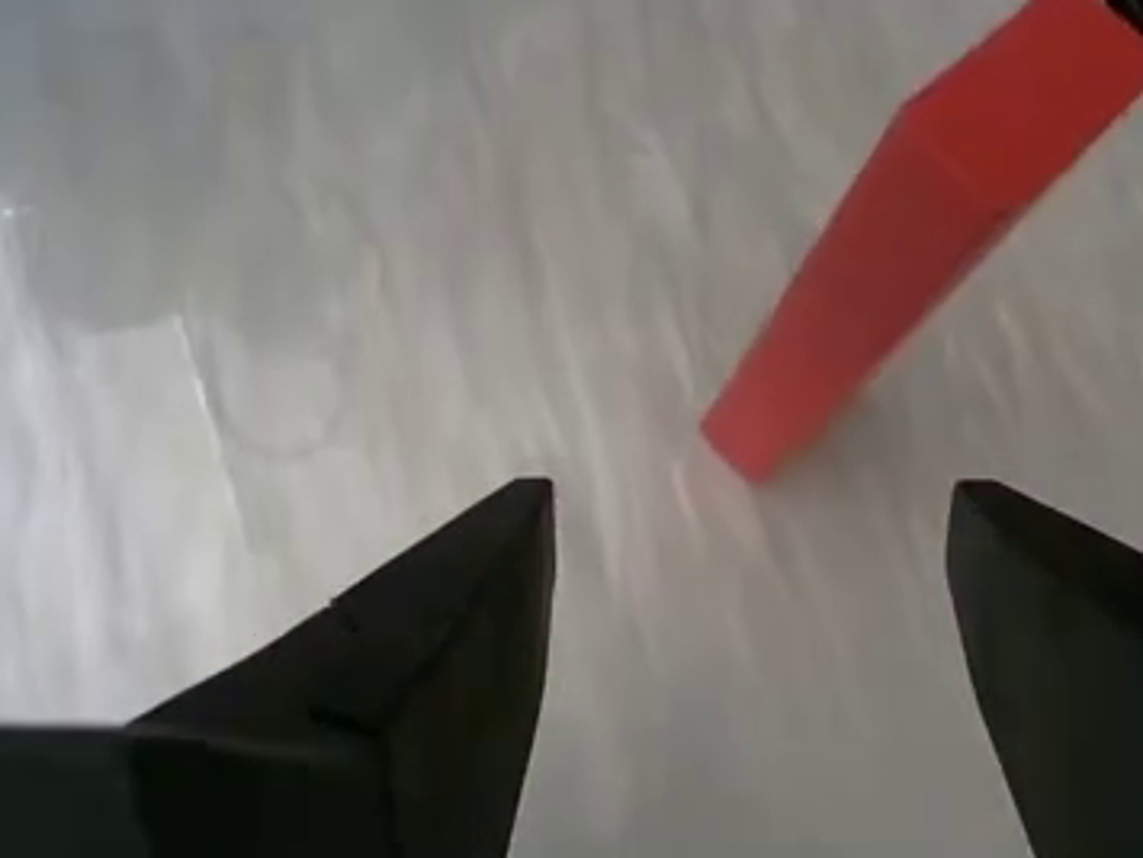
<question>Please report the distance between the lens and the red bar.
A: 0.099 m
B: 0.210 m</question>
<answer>A</answer>
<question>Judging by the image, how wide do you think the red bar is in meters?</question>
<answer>0.014 m</answer>
